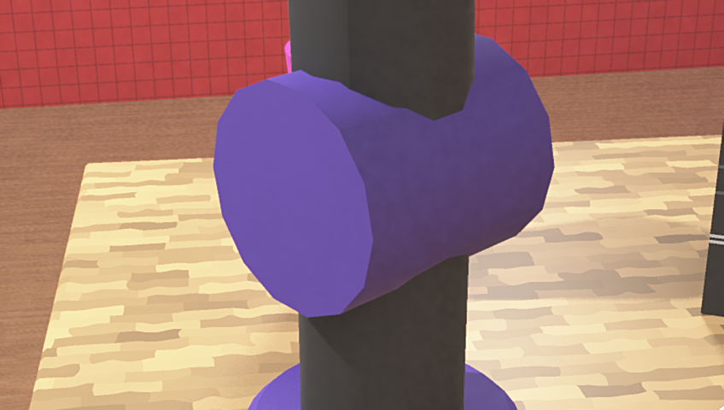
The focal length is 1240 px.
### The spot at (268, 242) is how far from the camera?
Close to 36.6 centimetres.

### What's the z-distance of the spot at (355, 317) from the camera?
About 37.0 centimetres.

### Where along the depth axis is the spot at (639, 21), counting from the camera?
Depth: 380.3 centimetres.

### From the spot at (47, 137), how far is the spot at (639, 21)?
It's about 179.9 centimetres.

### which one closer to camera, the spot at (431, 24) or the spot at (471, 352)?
The spot at (431, 24), by the look of it.

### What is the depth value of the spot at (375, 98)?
It's 34.2 centimetres away.

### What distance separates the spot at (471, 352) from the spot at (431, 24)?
I get 21.1 centimetres.

